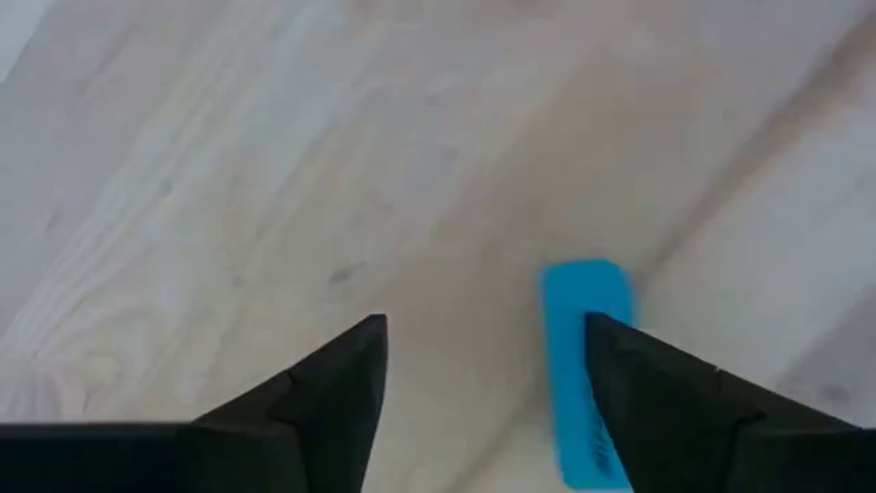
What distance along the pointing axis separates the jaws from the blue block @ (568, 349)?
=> 0.8 centimetres
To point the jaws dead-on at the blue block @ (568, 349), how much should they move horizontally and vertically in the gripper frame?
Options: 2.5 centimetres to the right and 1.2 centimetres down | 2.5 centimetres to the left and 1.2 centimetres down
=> 2.5 centimetres to the right and 1.2 centimetres down
